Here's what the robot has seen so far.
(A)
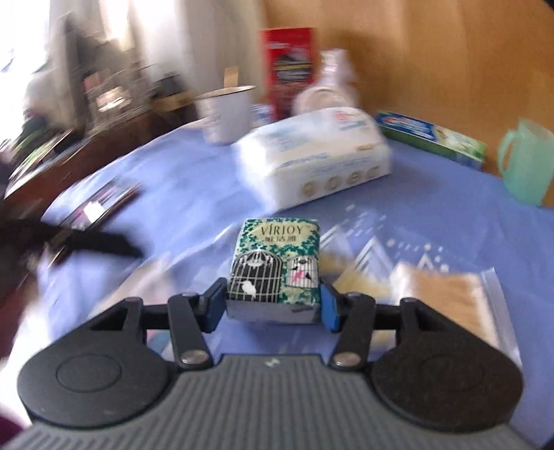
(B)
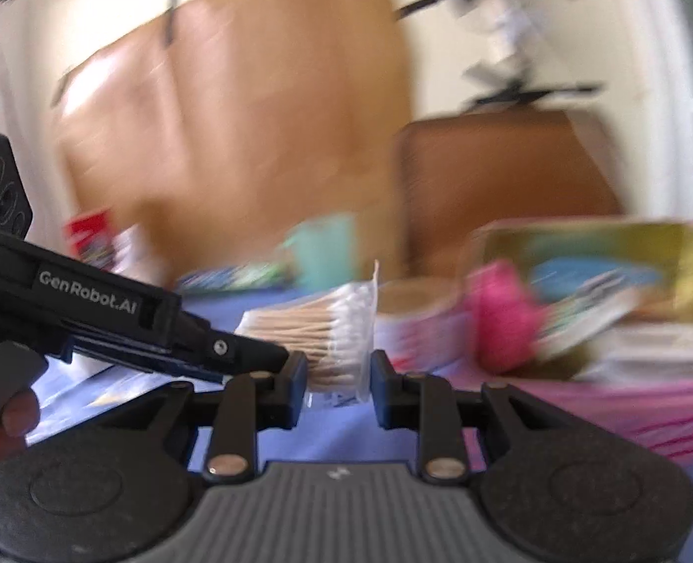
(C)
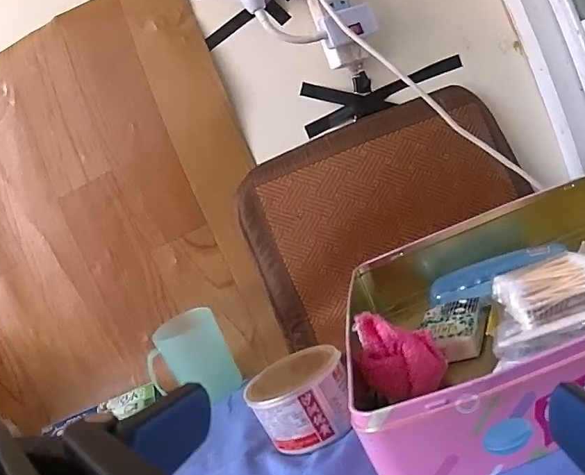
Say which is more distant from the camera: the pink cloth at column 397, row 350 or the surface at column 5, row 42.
the surface at column 5, row 42
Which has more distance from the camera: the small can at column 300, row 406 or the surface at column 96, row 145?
the surface at column 96, row 145
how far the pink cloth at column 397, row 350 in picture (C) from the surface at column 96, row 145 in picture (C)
roughly 48.2 centimeters
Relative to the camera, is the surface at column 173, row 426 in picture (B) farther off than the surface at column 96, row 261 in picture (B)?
no
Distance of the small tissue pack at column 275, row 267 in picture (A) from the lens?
roughly 12.5 centimeters
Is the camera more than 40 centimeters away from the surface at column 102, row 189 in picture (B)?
yes
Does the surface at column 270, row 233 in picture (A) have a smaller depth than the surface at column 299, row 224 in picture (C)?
yes
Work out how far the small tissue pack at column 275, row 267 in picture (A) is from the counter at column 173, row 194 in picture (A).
roughly 20.9 centimeters
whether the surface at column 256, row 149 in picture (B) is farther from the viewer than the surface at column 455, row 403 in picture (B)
yes
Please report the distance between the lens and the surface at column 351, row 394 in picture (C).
roughly 28.7 centimeters
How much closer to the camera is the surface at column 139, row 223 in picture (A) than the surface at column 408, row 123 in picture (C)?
38.3 centimeters
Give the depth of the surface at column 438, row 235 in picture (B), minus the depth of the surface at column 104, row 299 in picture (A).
34.7 centimeters
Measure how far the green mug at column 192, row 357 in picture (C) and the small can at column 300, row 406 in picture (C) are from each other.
roughly 24.2 centimeters
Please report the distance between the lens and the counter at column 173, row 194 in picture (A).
roughly 28.8 centimeters
